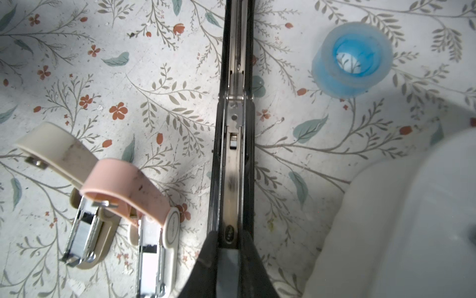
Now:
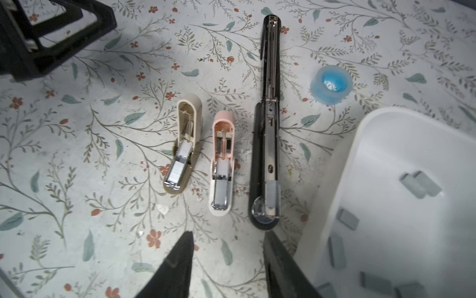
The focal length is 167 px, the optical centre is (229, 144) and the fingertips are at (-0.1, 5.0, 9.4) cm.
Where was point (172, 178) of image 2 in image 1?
[75, 249]
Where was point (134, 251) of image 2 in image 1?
out of view
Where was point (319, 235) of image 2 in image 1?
out of view
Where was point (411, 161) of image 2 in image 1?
out of view
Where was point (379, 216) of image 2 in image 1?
out of view
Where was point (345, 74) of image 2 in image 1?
[379, 37]
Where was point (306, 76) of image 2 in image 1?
[306, 48]
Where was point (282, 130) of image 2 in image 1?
[260, 151]
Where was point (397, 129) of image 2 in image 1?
out of view
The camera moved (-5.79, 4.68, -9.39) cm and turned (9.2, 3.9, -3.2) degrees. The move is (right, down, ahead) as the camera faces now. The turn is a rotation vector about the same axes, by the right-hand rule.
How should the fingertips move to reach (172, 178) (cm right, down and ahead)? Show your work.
Match in image 1: (75, 249)
Lens distortion: small
Corrected for the turn = (75, 249) rotated by (-9.2, -3.9, 3.2) degrees = (22, 290)
Parallax in x = 22 - 172 = -150 px
Pixels from centre = 22 - 229 = -207 px
Depth = (focal length * move right - pixels from centre * move ahead) / parallax = (167 * (-5.79) - (-207) * (-9.39)) / (-150) = (-966.93 - 1943.73) / (-150) = -2910.66 / (-150) = 19.4 cm
Right of the camera ~ -6.6 cm
Down from the camera ~ 3.6 cm
From the fingertips = (right, down, depth) - fingertips = (-6.6, 3.6, 19.4) - (-0.1, 5.0, 9.4) = (-6.5, -1.4, 10.0) cm
Would closing now pinch that exact spot? no
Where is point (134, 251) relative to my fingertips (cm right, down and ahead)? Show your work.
Match in image 1: out of view, so can't triangulate
Estimated depth ~ 18.7 cm
Right of the camera ~ -10.5 cm
Down from the camera ~ 11.2 cm
From the fingertips = (right, down, depth) - fingertips = (-10.5, 11.2, 18.7) - (-0.1, 5.0, 9.4) = (-10.4, 6.2, 9.3) cm
Would closing now pinch that exact spot? no
